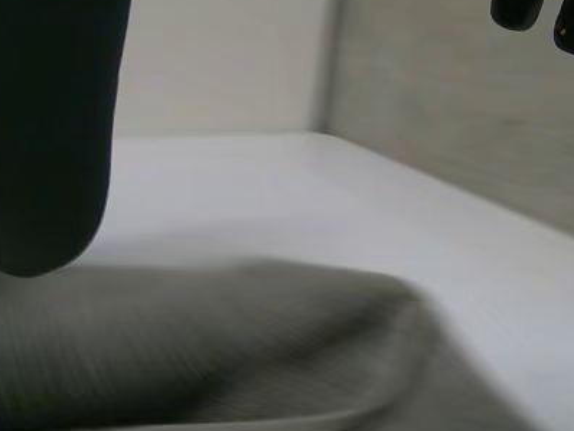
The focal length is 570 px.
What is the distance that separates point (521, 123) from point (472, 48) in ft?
0.380

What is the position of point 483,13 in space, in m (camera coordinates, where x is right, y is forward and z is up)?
(0.234, 0.644, 0.241)

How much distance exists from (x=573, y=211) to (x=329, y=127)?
0.432 meters

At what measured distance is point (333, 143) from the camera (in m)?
0.857

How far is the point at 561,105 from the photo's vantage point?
57.7cm

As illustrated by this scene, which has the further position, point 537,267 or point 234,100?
point 234,100

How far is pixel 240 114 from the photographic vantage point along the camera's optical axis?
2.849ft

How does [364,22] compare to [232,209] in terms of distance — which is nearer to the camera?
[232,209]

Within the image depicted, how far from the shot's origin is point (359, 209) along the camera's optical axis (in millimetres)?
592

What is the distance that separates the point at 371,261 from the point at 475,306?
0.093 meters

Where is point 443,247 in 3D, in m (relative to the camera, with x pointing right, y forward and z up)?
(0.146, 0.522, -0.030)

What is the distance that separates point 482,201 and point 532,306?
0.833 ft

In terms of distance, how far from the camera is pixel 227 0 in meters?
0.791

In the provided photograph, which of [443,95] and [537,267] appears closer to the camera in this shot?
[537,267]

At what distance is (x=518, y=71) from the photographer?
0.616 m

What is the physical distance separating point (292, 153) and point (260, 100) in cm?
14.8

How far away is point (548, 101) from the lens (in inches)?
23.21

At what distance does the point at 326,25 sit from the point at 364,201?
39.6cm

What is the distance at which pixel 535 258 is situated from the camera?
1.717 ft

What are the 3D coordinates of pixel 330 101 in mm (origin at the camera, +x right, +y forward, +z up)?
(72, 908, 184)

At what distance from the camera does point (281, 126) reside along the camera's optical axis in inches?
35.94
